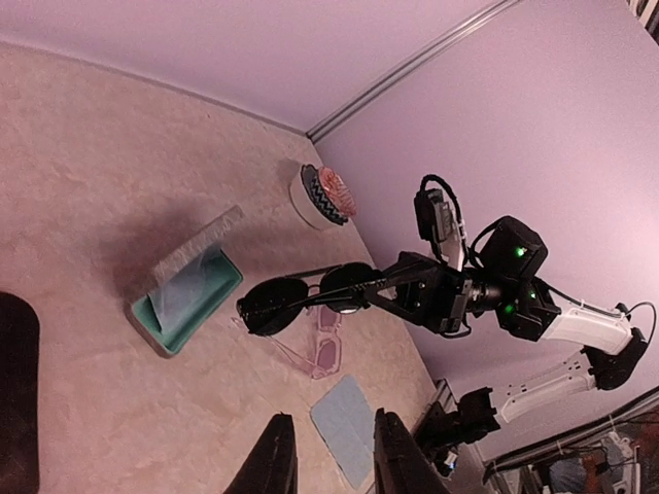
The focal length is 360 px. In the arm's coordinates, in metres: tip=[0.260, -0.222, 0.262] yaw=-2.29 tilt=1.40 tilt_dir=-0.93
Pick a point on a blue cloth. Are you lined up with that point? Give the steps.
Blue cloth: pixel (344, 417)
Where the gripper would land, going straight down: (91, 473)
Error right in the picture ≈ 0.319 m
Error up in the picture ≈ 0.165 m
Picture right, in the arm's axes = (cos(yaw), sin(yaw)) = (cos(-2.29), sin(-2.29)) = (-0.659, -0.752)
Picture up, in the arm's axes = (-sin(yaw), cos(yaw)) = (0.752, -0.659)
Move = error right × picture right + error up × picture up = 0.319 × (-0.659, -0.752) + 0.165 × (0.752, -0.659) = (-0.086, -0.349) m
Target = tip + move = (0.260, -0.222) + (-0.086, -0.349) = (0.174, -0.571) m
Length of the move = √((-0.086)² + (-0.349)²) = 0.359 m
Lined up (within 0.02 m)? 0.359 ≥ 0.02, so no
